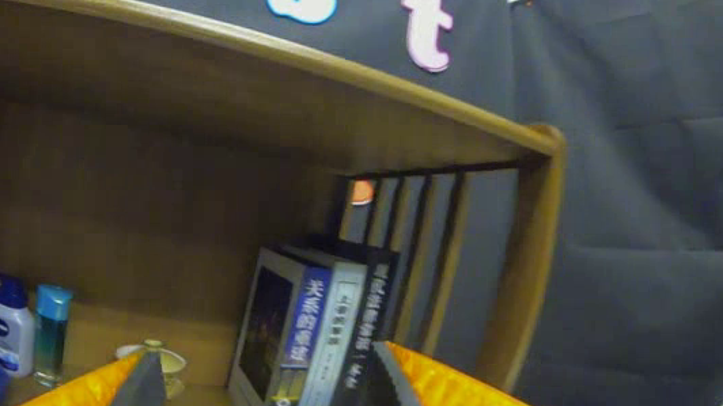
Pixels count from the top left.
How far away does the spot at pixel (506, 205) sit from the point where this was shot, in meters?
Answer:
1.263m
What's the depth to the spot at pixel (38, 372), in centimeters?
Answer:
38.0cm
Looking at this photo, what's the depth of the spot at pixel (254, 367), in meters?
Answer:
0.463m
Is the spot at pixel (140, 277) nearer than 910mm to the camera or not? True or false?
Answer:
true
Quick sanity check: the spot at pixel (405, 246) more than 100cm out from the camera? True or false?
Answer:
false
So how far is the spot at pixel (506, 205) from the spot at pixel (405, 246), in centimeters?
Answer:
87.3cm
